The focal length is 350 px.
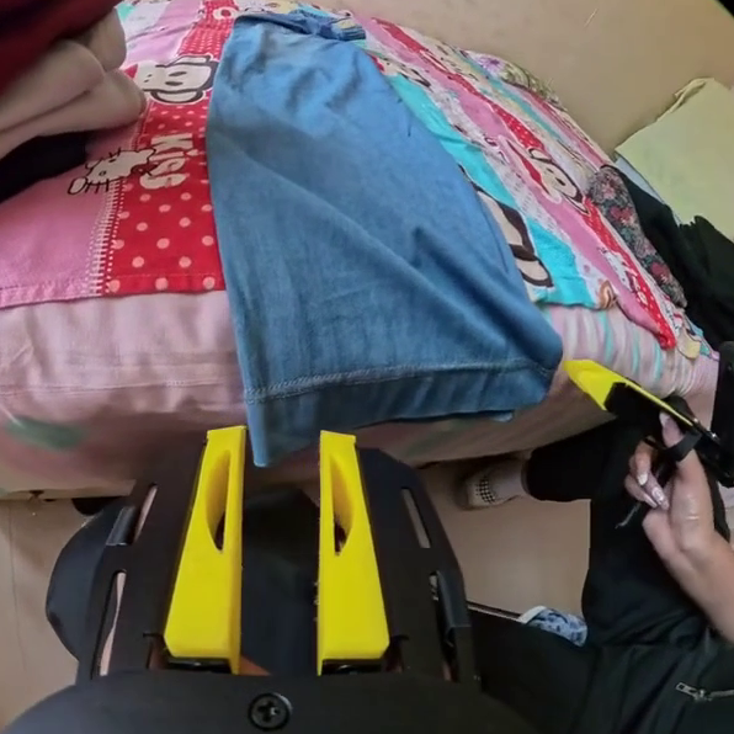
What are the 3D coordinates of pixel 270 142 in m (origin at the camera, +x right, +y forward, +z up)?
(-0.076, 0.286, 0.213)

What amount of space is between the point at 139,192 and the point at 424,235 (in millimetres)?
228

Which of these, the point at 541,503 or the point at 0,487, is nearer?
the point at 0,487

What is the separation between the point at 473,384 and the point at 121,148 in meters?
0.405

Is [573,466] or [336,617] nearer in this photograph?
[336,617]

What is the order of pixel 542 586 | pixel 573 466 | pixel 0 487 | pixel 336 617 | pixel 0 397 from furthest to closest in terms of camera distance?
pixel 542 586
pixel 573 466
pixel 0 487
pixel 0 397
pixel 336 617

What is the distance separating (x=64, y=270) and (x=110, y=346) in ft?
0.222

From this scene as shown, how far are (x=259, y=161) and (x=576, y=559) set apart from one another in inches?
59.43

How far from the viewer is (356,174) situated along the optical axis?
0.299m

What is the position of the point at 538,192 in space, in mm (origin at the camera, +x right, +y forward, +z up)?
(328, 588, 328)

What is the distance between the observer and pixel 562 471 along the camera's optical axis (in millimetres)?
707

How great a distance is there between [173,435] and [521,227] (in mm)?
444

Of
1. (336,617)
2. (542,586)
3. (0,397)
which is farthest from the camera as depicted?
(542,586)

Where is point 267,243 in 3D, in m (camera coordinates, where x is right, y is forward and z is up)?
(-0.064, 0.229, 0.087)

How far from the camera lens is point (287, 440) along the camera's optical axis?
22.8cm

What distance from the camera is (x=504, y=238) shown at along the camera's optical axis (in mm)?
343

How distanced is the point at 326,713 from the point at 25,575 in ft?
3.359

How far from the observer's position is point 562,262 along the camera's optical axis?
15.74 inches

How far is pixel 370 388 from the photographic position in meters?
0.250

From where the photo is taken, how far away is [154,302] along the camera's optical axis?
0.638 feet

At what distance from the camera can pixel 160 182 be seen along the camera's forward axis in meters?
0.233

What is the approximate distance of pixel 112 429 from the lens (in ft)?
0.680

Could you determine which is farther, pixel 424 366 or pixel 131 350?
pixel 424 366
